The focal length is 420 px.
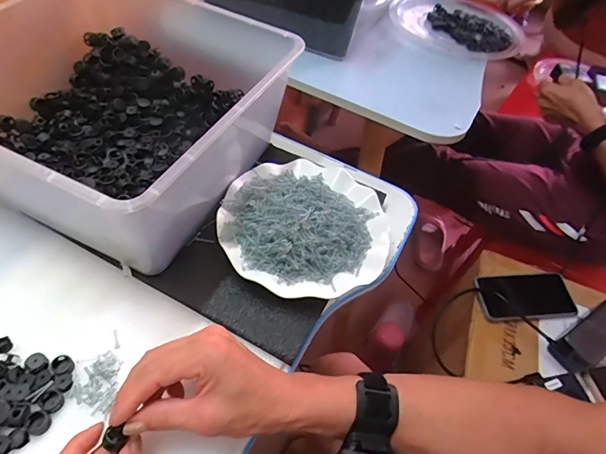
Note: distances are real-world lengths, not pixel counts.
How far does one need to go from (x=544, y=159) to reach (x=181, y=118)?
882 mm

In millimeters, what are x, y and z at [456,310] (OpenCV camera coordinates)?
(251, 137, 692)

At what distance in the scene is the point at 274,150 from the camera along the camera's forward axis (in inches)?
22.52

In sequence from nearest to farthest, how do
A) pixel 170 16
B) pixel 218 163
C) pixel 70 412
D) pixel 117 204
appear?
pixel 117 204 → pixel 70 412 → pixel 218 163 → pixel 170 16

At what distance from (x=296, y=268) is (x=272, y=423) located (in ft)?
0.48

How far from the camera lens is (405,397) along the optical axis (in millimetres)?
352

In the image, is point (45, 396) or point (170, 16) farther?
point (170, 16)

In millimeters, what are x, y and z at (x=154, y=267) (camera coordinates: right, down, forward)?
(-143, 39, 406)

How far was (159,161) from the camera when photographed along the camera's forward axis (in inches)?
19.92

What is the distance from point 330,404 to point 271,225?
179mm

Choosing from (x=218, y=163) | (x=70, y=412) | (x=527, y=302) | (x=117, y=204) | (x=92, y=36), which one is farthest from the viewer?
(x=527, y=302)

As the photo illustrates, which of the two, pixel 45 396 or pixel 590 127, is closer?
pixel 45 396

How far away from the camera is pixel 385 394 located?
349 mm

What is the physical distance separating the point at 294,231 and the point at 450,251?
3.155 ft

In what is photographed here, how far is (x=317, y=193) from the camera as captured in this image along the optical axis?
48.1cm

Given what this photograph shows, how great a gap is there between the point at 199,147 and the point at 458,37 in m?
0.60

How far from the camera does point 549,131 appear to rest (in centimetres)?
87.8

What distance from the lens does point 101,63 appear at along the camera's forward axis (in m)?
0.54

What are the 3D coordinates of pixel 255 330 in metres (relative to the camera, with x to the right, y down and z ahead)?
(-0.045, 0.098, 0.400)

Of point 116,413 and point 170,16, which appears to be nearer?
point 116,413

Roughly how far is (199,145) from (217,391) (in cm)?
19.1

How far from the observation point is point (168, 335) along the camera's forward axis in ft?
1.30

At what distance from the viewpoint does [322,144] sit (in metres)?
1.29
